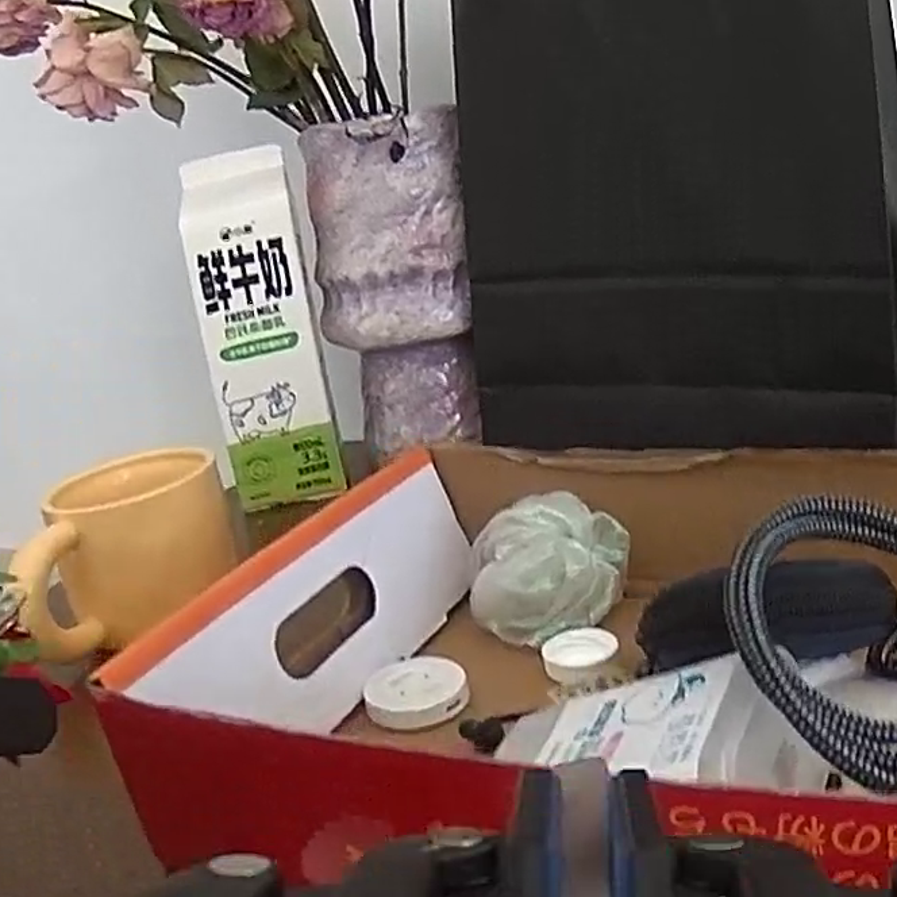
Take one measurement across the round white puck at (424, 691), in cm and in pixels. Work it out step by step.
Real span ≈ 4.1 cm
Opposite edges: (364, 704), (468, 683)
Apparent span = √((468 − 364)² + (704 − 683)²) = 106 px
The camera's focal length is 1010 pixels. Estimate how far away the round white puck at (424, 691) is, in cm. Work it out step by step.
Distance = focal length × real span / apparent span = 1010 × 4.1 / 106 = 39.1 cm
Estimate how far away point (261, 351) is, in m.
0.607
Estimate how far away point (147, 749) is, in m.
0.270
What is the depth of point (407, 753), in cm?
23.0
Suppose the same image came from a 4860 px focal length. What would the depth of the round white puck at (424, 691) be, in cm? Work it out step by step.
Distance = focal length × real span / apparent span = 4860 × 4.1 / 106 = 188.0 cm
